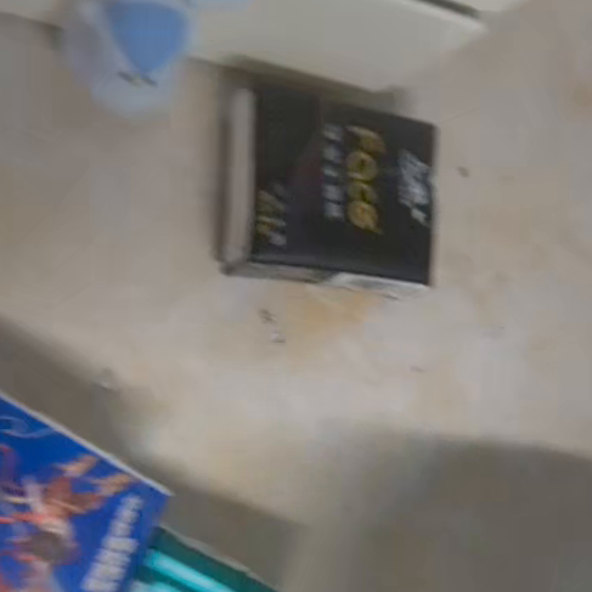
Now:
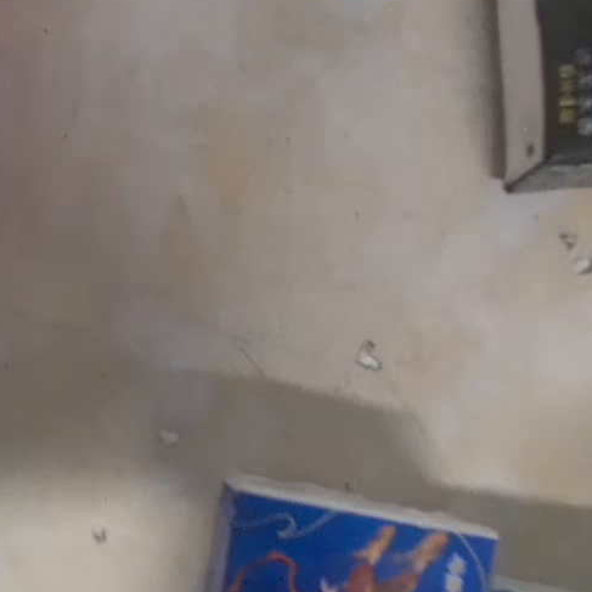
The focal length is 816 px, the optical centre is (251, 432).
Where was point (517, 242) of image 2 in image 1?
[228, 311]
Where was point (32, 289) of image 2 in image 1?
out of view
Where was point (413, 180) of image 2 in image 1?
[156, 251]
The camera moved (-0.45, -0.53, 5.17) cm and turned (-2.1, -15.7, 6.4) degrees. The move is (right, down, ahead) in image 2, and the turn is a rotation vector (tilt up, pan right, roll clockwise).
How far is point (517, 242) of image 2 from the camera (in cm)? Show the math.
Match in image 1: (228, 311)
Lens distortion: small, but non-square pixels can throw off triangulation
Depth by eye ≈ 18.2 cm
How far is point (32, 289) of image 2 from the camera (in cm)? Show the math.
Match in image 1: out of view, so can't triangulate
Depth by eye ≈ 16.5 cm
